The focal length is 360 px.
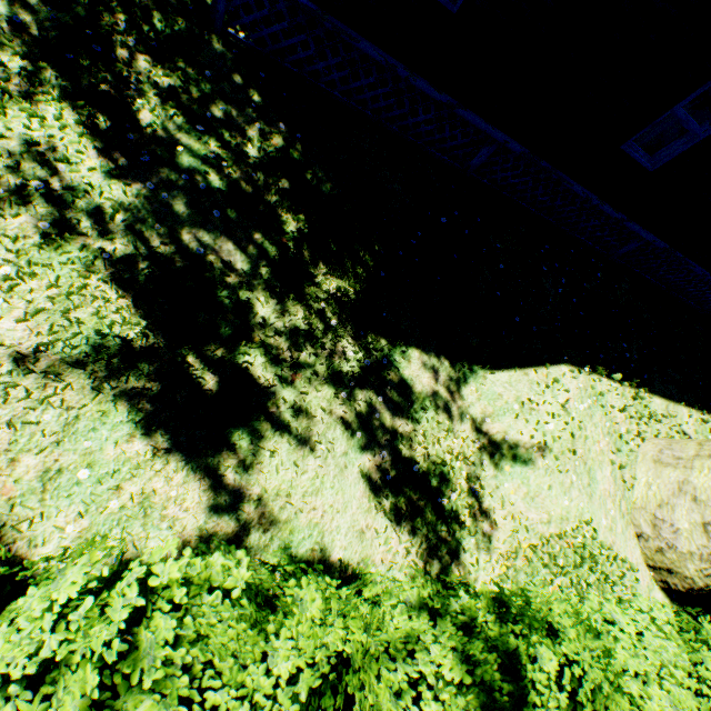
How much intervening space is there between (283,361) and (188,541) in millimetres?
2065

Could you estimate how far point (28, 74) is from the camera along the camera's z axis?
3.91 m

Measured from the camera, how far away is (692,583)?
5.17 metres

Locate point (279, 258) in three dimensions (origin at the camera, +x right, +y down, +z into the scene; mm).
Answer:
(-1004, -1283, 4691)

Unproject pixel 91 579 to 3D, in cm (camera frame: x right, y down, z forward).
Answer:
(-158, 134, 213)

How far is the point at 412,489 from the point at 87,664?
3.60 m

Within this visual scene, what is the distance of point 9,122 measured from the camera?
12.2ft

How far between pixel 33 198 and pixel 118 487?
300 cm

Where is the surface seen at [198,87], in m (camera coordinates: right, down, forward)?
(-2.21, -3.77, 5.00)

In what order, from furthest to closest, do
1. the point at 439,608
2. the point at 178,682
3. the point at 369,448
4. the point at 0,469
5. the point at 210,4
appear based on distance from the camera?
1. the point at 210,4
2. the point at 369,448
3. the point at 0,469
4. the point at 439,608
5. the point at 178,682

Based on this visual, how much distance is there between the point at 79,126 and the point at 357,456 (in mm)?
5010

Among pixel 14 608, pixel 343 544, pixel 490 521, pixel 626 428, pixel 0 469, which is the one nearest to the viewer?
pixel 14 608

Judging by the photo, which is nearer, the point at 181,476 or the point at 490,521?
the point at 181,476

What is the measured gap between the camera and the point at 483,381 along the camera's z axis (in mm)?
5836

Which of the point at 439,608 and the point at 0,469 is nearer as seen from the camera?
the point at 439,608

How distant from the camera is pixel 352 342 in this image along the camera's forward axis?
4.88 metres

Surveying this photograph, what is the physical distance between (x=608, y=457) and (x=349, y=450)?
4.67 m

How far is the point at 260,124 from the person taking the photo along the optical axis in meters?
5.27

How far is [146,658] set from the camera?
1700 mm

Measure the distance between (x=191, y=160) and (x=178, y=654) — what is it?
505cm

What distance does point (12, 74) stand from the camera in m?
3.89

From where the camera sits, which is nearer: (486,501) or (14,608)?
(14,608)

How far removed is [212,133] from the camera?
190 inches
